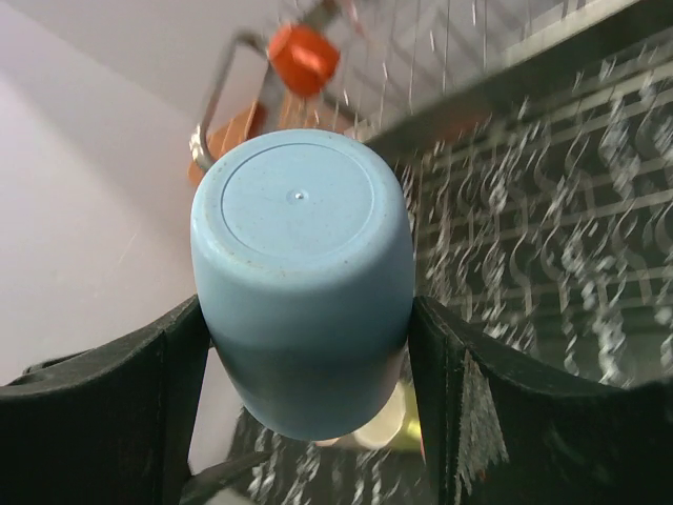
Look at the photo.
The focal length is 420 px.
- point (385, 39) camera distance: 0.649m
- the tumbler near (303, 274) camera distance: 0.095m
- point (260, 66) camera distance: 0.766m
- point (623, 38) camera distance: 0.552m
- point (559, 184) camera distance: 0.555m
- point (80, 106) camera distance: 0.792m
